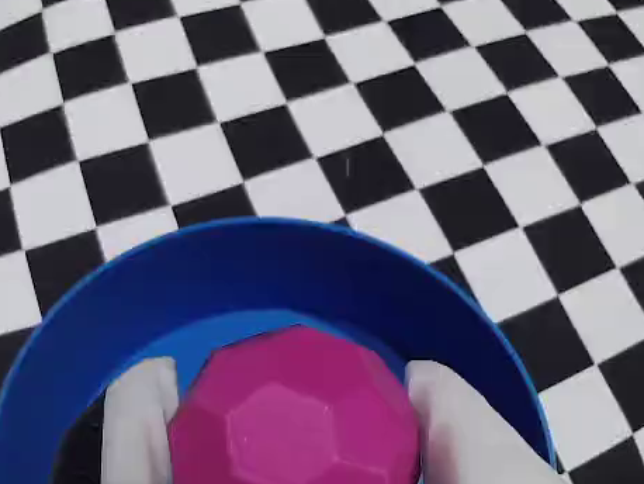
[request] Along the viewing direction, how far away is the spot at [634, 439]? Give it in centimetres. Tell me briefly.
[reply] Close to 16.3 centimetres.
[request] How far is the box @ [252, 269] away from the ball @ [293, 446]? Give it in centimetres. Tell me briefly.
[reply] Around 6.8 centimetres, point to point.
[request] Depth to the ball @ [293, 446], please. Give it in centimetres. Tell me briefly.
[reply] 9.5 centimetres.
